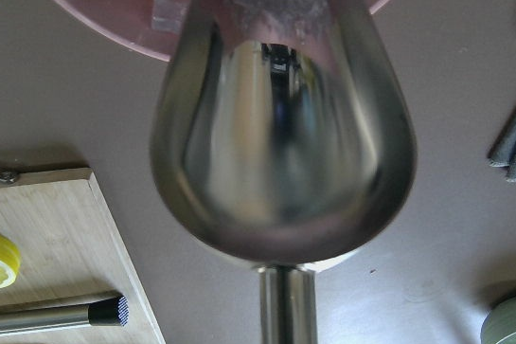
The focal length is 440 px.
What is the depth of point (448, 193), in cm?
44.0
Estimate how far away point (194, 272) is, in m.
0.49
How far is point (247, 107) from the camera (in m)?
0.13
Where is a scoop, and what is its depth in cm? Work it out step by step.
Location: (282, 139)
Edge pixels: (164, 200), (405, 195)
Size in pixels = sqrt((405 - 164)^2 + (200 - 195)^2) = 241 px
Physical size ≈ 7.4 cm
Distance = focal length * physical size / size in pixels = 440 * 7.4 / 241 = 13.5 cm
